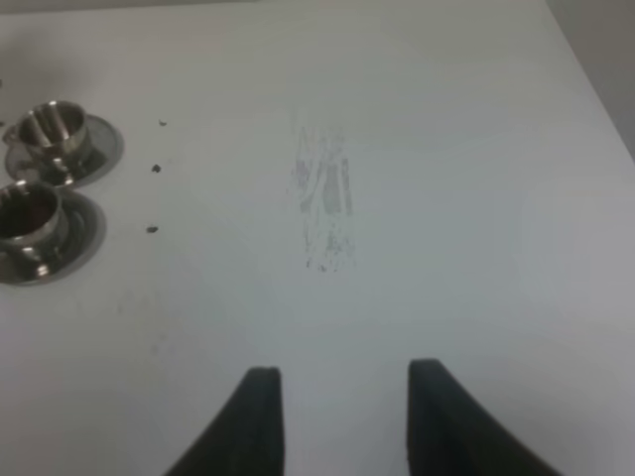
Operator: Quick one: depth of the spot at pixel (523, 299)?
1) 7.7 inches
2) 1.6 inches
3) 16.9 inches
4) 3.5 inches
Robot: 3
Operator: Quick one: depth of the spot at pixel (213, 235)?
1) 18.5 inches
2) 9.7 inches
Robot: 1
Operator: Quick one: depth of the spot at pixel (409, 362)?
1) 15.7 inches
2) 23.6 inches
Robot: 1
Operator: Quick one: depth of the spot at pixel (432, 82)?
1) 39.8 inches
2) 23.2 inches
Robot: 2
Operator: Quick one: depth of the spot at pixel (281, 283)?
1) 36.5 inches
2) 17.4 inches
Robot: 2
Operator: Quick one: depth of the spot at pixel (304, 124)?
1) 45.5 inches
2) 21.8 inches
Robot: 2
